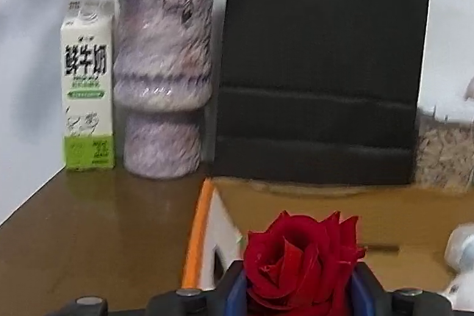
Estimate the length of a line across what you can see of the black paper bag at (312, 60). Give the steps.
Real span ~ 25.3 cm
Edge pixels: (219, 53), (421, 69)
Span in pixels = sqrt((421 - 219)**2 + (69 - 53)**2) = 203 px
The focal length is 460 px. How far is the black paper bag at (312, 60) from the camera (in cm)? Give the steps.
Depth = focal length * real span / span in pixels = 460 * 25.3 / 203 = 57.3 cm
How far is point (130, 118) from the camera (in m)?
0.58
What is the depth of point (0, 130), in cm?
66.9
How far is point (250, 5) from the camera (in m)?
0.53
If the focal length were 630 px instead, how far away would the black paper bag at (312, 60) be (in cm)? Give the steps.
Depth = focal length * real span / span in pixels = 630 * 25.3 / 203 = 78.5 cm
